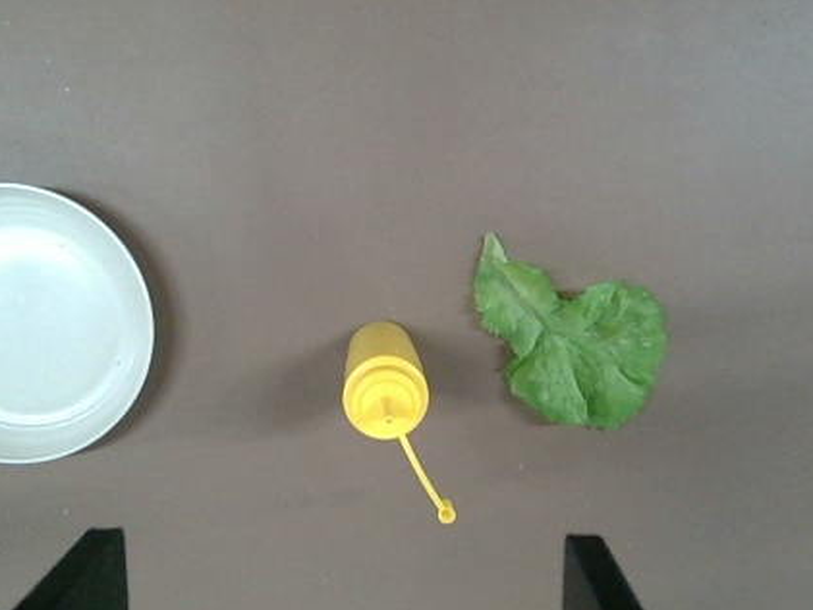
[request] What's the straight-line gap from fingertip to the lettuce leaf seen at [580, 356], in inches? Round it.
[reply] About 16 inches
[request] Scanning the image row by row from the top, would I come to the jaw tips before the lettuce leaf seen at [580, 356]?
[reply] No
